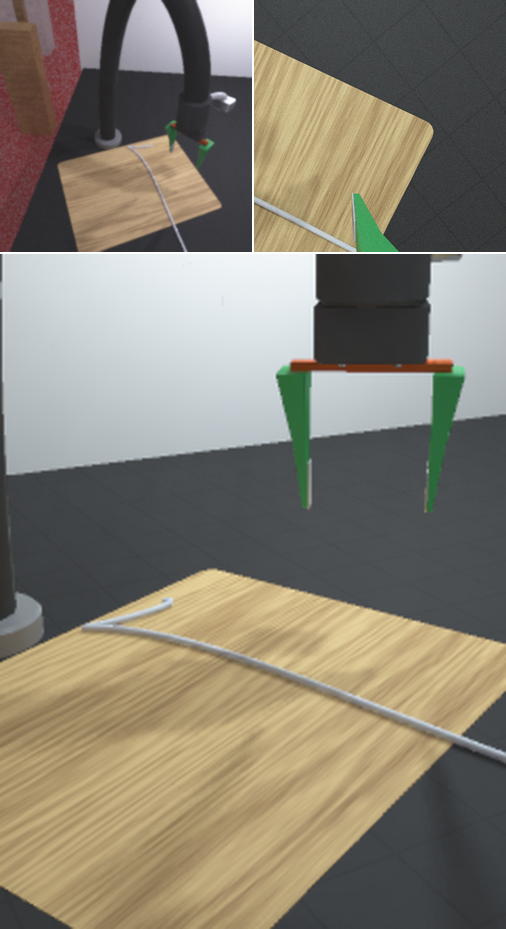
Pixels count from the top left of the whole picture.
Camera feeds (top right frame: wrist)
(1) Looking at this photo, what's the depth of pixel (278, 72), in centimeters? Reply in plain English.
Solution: The depth of pixel (278, 72) is 24.8 cm.
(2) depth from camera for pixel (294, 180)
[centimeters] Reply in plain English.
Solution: The depth of pixel (294, 180) is 26.4 cm.
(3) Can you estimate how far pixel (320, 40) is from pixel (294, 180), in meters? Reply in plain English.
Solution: Measured point to point, pixel (294, 180) and pixel (320, 40) are 0.136 m apart.
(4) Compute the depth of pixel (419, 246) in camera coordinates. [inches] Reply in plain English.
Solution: Pixel (419, 246) is at a depth of 11.6 in.
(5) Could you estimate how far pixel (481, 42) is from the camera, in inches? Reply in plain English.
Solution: Seen from the camera, pixel (481, 42) lies at a depth of 10.8 in.
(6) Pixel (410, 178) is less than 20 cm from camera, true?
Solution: nope
